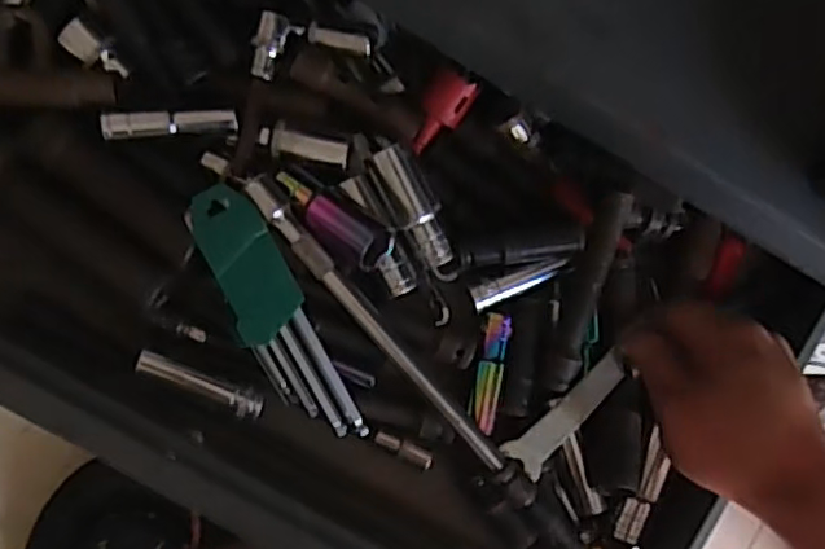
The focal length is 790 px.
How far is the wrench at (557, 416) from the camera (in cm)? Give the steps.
Opposite edges: (621, 361), (519, 463)
Actual size parallel to the image plane ≈ 9.1 cm
Apparent size = √((621 - 519)² + (463 - 361)²) = 144 px
Depth = focal length × actual size / apparent size = 790 × 9.1 / 144 = 49.9 cm
